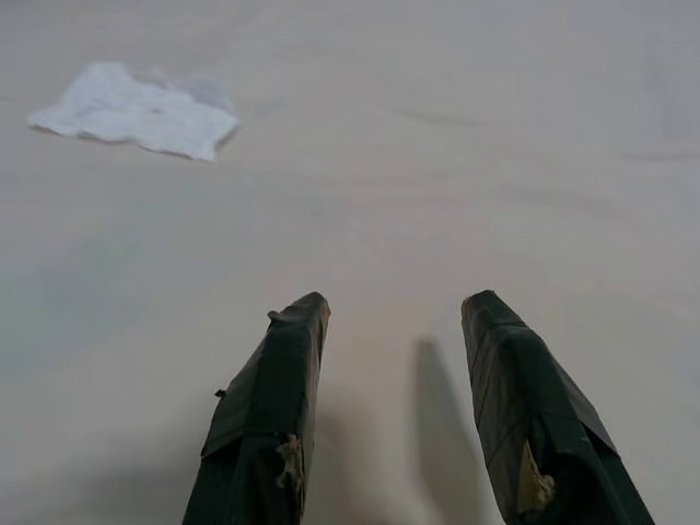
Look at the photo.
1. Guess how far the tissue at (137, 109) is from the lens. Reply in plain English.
About 226 millimeters.
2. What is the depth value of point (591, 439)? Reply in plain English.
About 65 millimeters.
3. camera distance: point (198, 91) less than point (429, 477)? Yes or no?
No.
